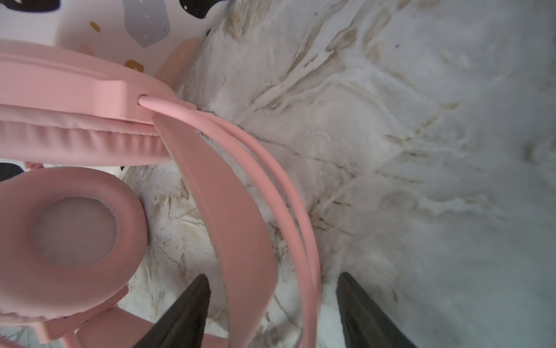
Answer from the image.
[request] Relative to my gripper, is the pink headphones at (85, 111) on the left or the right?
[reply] left
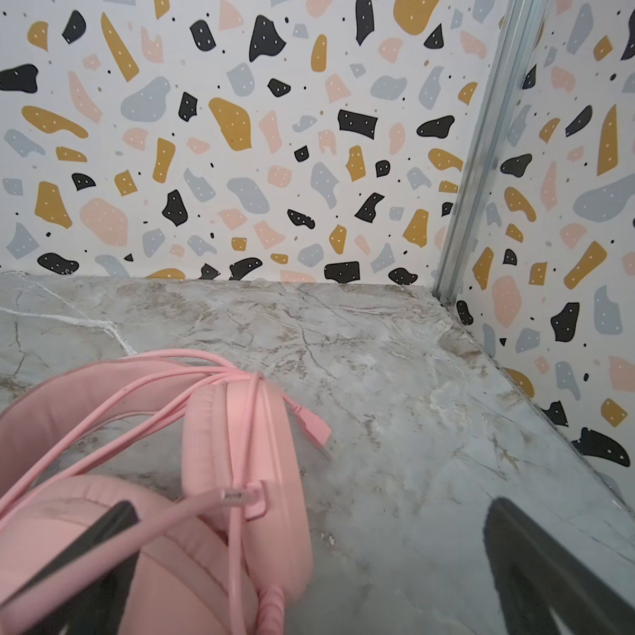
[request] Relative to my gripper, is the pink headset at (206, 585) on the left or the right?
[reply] left
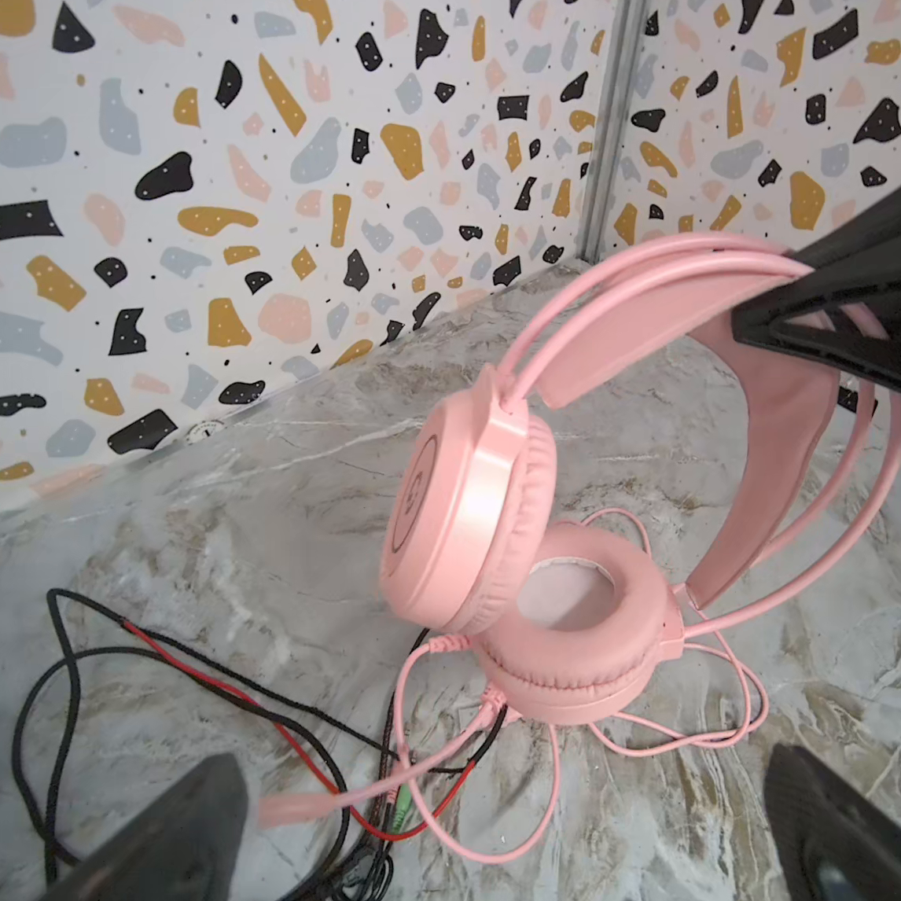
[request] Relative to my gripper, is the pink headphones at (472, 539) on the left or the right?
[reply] left
